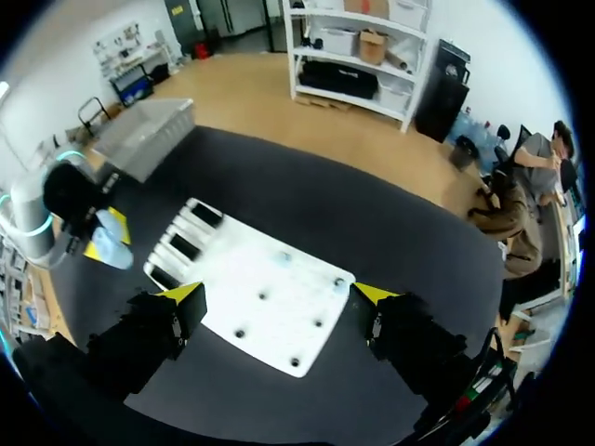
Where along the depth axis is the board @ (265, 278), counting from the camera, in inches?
10.0 inches
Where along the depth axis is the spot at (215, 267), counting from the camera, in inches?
10.4 inches
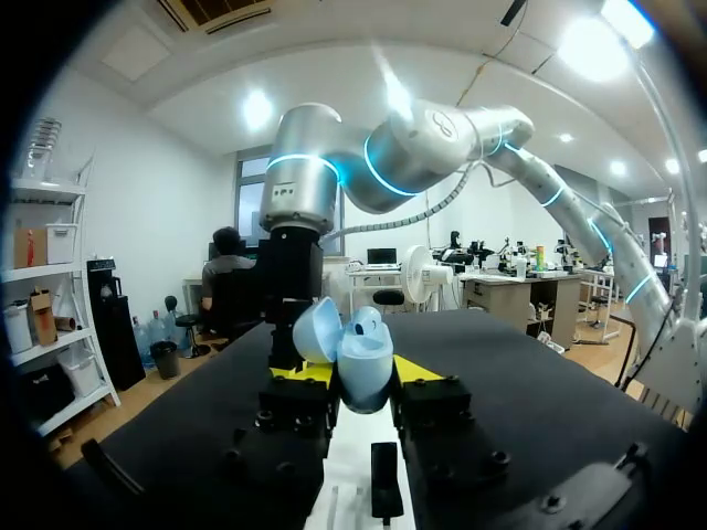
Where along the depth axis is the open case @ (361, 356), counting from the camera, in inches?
4.0 inches
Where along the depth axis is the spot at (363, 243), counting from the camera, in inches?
112.3 inches
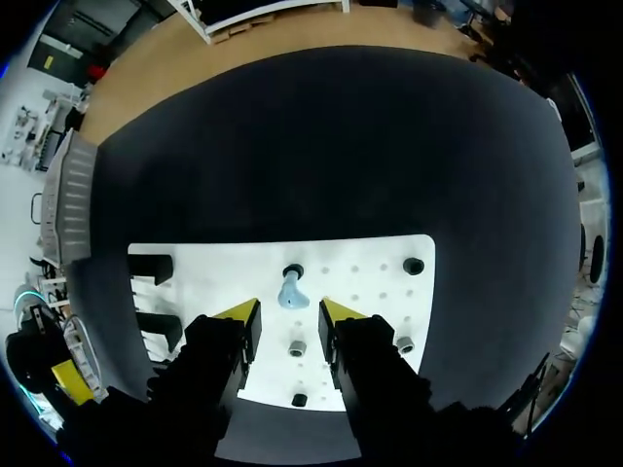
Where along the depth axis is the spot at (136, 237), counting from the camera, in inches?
7.3 inches
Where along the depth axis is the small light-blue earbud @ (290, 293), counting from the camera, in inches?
4.2 inches
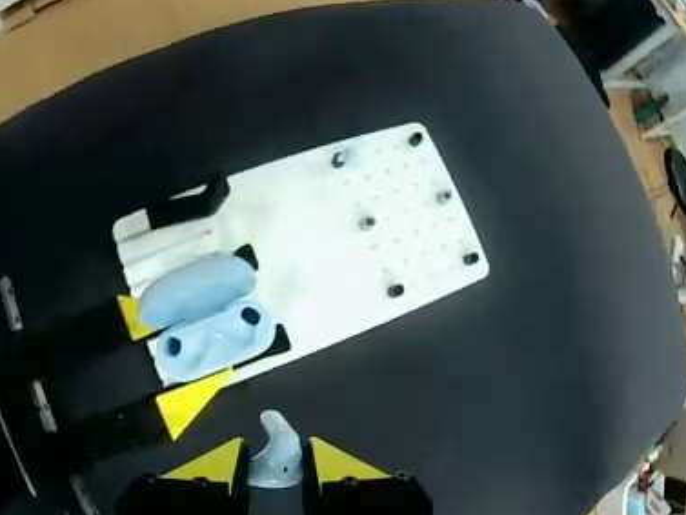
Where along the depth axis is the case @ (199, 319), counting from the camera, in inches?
5.6 inches
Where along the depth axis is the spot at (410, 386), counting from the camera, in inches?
12.1 inches
